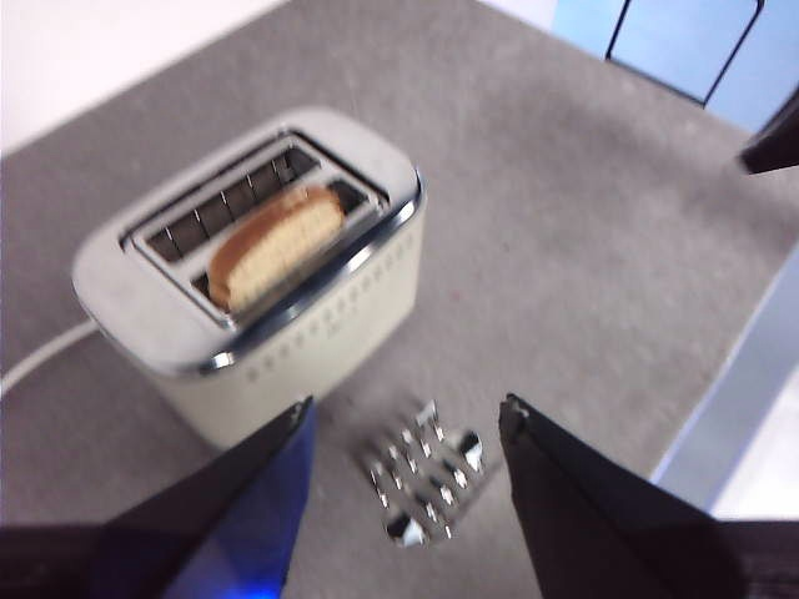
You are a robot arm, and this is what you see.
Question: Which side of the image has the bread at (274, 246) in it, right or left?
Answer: left

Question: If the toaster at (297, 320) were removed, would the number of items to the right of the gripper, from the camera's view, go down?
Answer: no

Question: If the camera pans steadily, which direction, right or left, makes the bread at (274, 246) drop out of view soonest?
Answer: right

